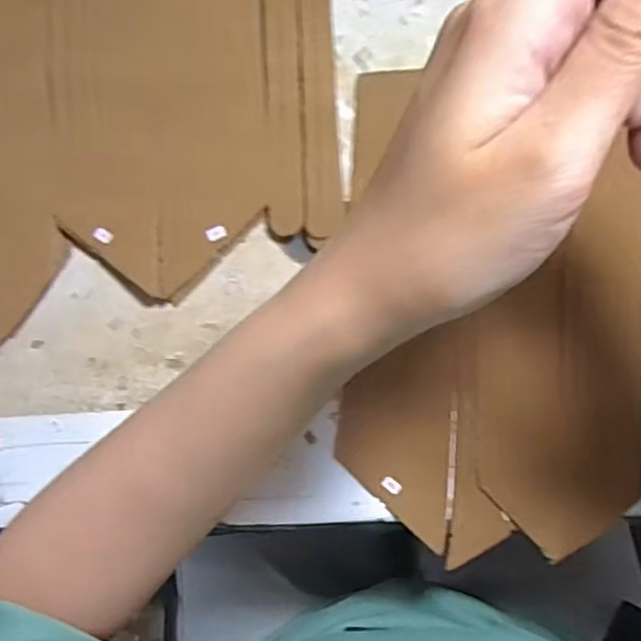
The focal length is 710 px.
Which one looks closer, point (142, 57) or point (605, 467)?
point (605, 467)

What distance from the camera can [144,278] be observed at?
1.194 ft

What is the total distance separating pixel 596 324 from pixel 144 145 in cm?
24.2

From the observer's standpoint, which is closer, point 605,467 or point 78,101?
point 605,467

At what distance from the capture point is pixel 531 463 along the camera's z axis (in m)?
0.327

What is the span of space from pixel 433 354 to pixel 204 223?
5.19 inches

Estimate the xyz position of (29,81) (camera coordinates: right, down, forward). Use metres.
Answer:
(-0.150, -0.116, 0.400)

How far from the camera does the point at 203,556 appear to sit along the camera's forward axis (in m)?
0.530

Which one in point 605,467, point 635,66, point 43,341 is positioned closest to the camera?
point 635,66

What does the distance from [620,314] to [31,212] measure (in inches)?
11.64

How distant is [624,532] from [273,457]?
13.21 inches

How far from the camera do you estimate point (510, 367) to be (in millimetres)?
339

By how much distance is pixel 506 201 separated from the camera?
0.173 m

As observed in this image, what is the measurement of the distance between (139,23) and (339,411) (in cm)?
22.8

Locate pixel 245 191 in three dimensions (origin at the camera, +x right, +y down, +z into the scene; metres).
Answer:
(-0.038, -0.059, 0.377)

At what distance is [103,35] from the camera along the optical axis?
0.408 metres

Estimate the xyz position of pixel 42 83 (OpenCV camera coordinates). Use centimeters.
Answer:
(-14.4, -11.5, 40.0)

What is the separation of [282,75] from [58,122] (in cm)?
11.7

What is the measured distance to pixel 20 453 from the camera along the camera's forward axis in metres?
0.354

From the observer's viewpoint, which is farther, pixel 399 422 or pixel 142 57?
pixel 142 57

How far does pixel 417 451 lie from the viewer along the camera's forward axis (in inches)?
13.17

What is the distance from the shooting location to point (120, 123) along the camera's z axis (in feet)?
1.294

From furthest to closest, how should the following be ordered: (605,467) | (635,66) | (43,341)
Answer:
(43,341)
(605,467)
(635,66)
